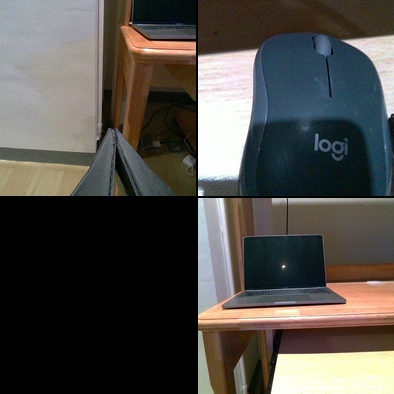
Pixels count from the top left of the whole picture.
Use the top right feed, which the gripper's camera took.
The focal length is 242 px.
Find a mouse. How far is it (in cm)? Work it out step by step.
Location: (316, 127)
Endpoints: (250, 121), (387, 121)
Size in the image = 387 − 250 = 137 px
Physical size ≈ 5.4 cm
Depth = focal length × physical size ÷ size in the image = 242 × 5.4 ÷ 137 = 9.5 cm
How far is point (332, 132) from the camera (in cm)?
8.8
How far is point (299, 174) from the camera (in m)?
0.080
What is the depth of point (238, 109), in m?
0.114
